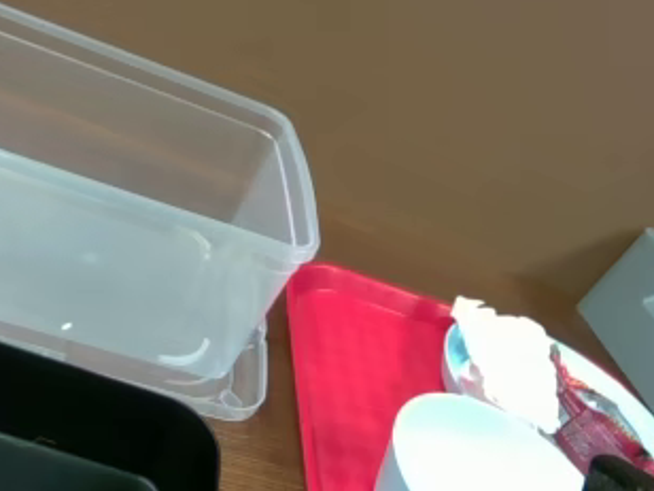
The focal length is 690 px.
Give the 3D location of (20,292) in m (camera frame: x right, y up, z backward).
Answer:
(-0.144, -0.022, -0.308)

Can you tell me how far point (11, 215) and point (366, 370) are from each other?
0.24 meters

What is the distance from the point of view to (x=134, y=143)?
45.2cm

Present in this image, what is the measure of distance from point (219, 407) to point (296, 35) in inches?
13.09

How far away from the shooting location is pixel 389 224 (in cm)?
66.1

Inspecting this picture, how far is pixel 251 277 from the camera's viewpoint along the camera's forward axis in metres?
0.32

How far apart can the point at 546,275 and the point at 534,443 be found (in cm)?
35.9

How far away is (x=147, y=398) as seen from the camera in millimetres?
282

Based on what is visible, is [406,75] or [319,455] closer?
[319,455]

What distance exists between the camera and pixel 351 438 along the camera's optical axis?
37.9 centimetres

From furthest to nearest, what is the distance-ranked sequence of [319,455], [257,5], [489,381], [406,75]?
[406,75], [257,5], [489,381], [319,455]

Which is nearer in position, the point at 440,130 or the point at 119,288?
the point at 119,288

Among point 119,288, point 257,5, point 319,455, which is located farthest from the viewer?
point 257,5

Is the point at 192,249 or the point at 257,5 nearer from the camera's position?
the point at 192,249

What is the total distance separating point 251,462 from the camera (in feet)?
1.10

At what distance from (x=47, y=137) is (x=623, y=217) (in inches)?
20.75

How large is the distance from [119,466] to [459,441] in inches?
7.09

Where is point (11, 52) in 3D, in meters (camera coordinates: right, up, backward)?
(-0.198, 0.122, -0.413)

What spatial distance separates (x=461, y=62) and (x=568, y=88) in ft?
0.32

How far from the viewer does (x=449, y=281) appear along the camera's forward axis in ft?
2.03

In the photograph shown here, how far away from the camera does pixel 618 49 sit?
597 mm

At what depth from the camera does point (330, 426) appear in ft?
1.25

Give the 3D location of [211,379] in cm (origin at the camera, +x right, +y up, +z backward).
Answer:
(-6.2, -7.1, -35.9)
